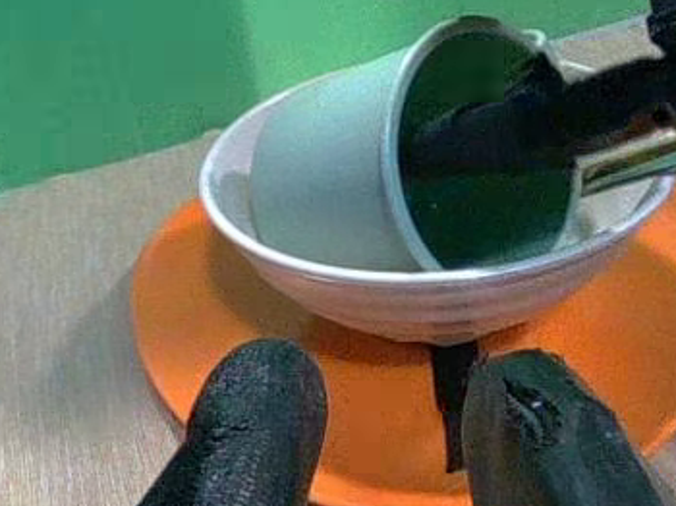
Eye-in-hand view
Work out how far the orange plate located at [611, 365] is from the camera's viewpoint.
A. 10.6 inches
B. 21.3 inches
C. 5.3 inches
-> A.
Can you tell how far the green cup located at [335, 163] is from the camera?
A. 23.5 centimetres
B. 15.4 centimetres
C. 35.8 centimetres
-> A.
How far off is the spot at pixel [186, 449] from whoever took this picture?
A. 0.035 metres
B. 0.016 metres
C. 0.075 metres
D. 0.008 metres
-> C.
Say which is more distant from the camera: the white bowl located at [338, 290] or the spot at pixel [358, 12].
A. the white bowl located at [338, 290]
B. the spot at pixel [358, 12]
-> B.
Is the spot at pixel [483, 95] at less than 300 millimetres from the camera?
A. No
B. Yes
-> B.
